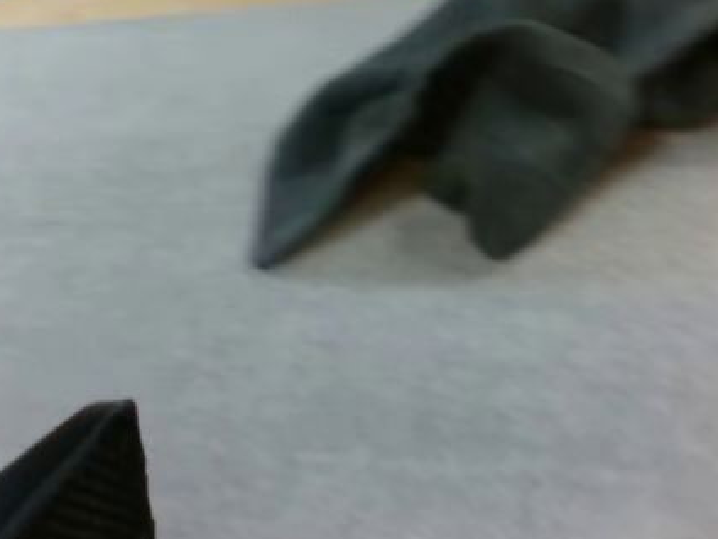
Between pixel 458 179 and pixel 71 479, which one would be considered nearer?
pixel 71 479

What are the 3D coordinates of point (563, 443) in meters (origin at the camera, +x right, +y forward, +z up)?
(0.092, 0.462, -0.078)

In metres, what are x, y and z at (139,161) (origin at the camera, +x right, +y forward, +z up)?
(-0.144, 0.683, 0.071)

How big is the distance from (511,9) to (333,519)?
0.977ft

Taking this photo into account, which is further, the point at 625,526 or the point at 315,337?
the point at 315,337

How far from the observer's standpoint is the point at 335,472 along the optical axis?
0.488 m

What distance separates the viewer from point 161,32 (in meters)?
0.773

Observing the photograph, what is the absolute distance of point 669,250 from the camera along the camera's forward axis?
0.509 metres

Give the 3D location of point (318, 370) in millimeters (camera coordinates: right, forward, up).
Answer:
(-21, 529, -52)

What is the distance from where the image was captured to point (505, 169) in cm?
51.9

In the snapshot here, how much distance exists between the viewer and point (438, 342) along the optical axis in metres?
0.517

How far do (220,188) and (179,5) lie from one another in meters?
0.218

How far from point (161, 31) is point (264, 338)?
0.324 meters

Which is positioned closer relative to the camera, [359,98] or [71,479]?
[71,479]

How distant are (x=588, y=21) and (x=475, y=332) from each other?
7.72 inches

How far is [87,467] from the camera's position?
99 mm

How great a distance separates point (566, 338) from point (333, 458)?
0.413ft

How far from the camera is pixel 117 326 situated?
592 mm

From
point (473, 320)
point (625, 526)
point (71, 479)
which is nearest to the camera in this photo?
point (71, 479)

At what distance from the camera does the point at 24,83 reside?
30.88 inches

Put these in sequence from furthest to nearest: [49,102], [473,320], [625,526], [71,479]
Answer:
[49,102] → [473,320] → [625,526] → [71,479]

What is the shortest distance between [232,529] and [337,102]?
0.251m

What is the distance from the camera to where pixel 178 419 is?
537mm
